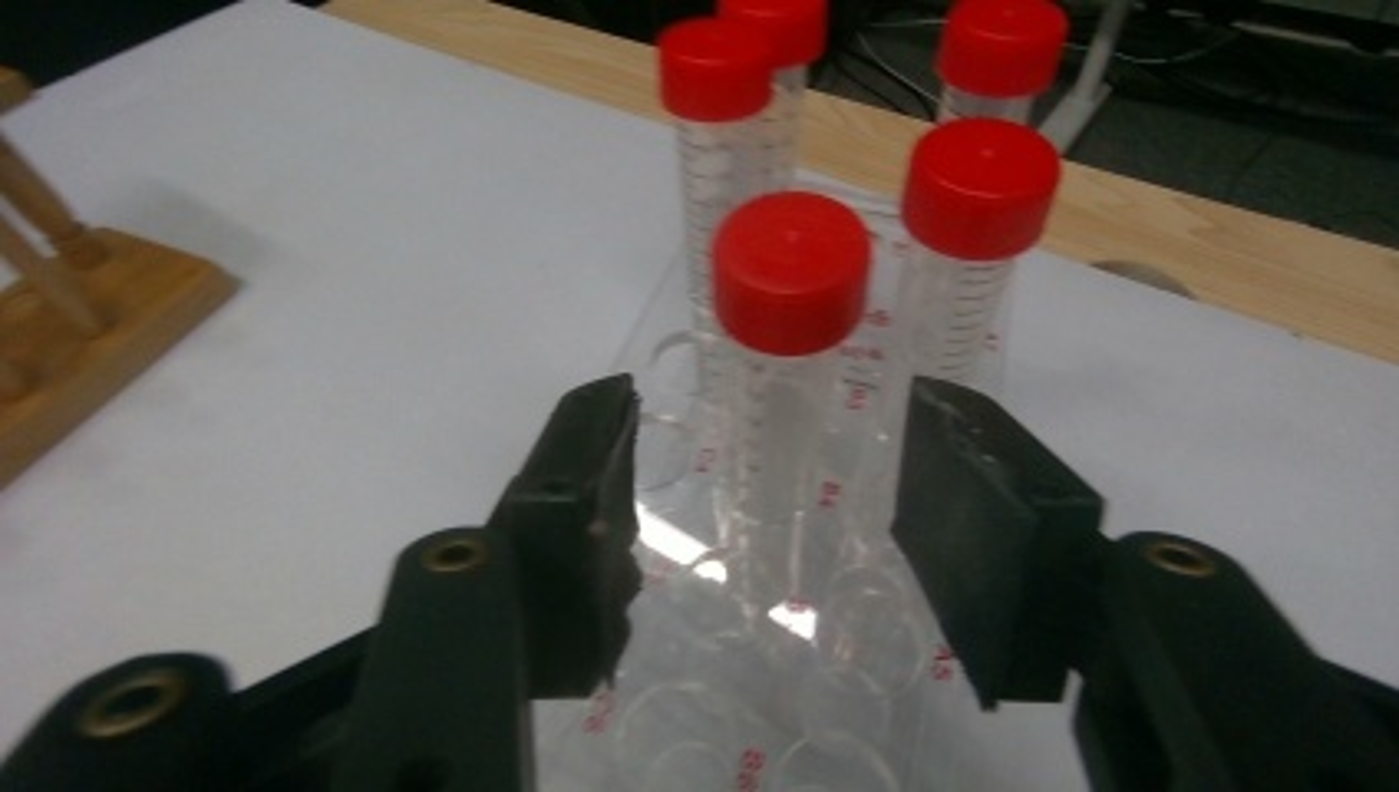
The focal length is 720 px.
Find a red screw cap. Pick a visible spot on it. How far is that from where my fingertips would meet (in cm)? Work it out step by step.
Where the fingertips would meet: pixel (755, 437), depth ~ 11.2 cm
Red screw cap: pixel (717, 51), depth ~ 12.4 cm
Ahead = object depth - fingertip depth = 12.4 - 11.2 = 1.2 cm
Right of the fingertips ~ -0.5 cm
Down from the fingertips ~ -6.6 cm
Straight-line distance = sqrt(ahead**2 + right**2 + down**2) = sqrt(1.2**2 + (-0.5)**2 + (-6.6)**2) = 6.7 cm
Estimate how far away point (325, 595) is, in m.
0.200
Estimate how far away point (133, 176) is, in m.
0.341
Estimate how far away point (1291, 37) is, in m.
1.572
